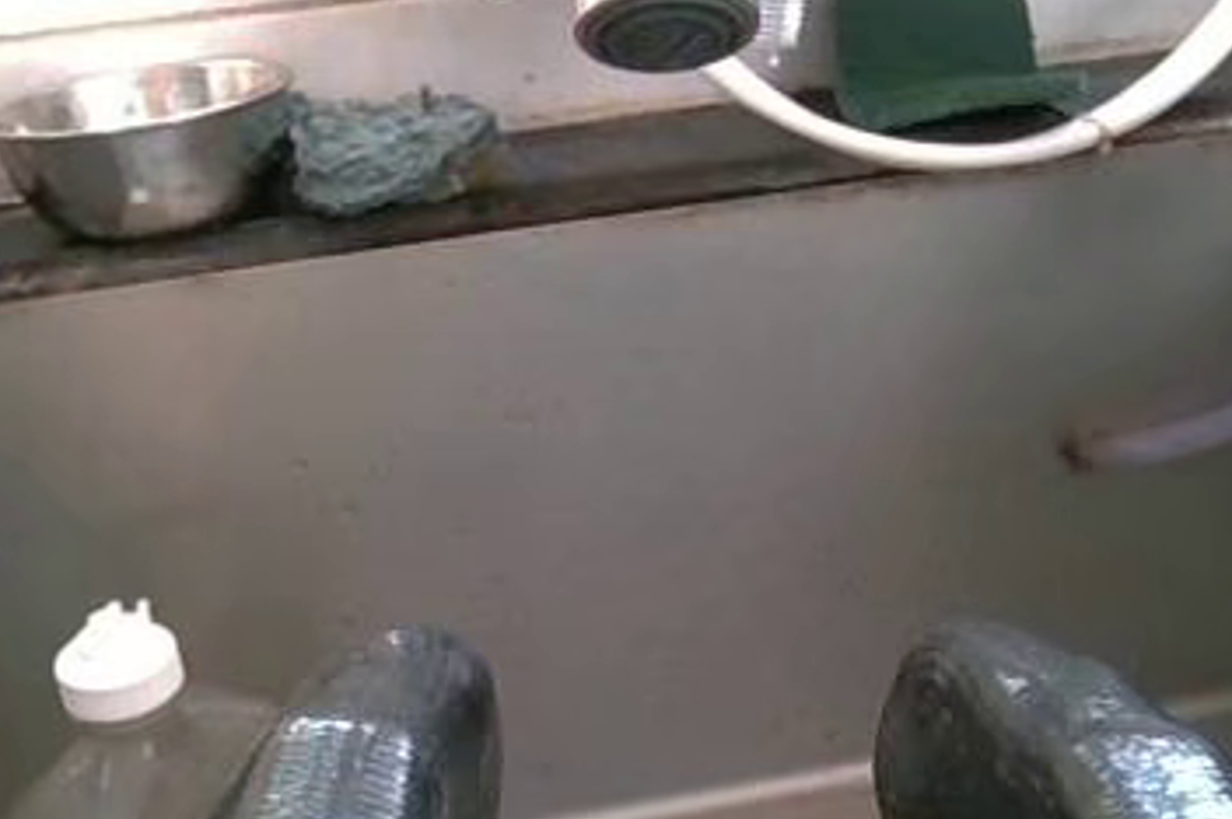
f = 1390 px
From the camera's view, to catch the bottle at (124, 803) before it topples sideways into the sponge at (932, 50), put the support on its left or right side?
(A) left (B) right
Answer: (B)
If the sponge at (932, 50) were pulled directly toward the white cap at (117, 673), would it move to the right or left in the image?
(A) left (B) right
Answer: (A)
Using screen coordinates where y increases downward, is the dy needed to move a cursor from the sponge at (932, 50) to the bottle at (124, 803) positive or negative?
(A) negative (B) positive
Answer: (B)
